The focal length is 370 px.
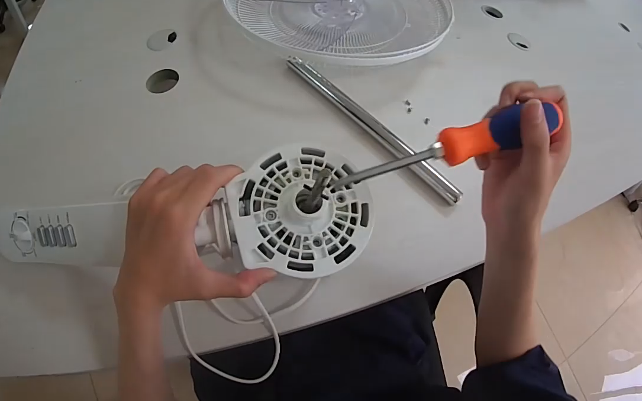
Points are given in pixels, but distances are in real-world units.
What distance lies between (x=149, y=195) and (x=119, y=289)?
0.303 feet

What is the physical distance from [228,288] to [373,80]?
0.45 meters

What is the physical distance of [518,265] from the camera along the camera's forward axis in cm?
29.1

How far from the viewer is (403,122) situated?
1.807 feet

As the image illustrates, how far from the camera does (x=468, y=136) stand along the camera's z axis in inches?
9.01

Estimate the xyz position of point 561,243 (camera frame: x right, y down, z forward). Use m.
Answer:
(0.983, 0.200, 1.262)

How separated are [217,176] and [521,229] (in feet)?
0.83

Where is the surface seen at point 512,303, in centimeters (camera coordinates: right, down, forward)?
(18.6, 10.7, 31.6)

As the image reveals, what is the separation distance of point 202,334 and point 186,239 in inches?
6.24

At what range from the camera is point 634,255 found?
4.005ft

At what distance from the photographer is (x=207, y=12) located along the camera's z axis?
64.9 centimetres

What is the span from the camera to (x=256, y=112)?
539 mm

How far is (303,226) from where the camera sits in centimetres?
30.2

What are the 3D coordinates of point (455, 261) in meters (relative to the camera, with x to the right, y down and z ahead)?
(0.182, 0.086, 0.470)

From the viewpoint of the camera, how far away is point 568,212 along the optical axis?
0.55m

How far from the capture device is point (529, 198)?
24.5 centimetres

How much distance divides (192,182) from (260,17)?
1.549 ft
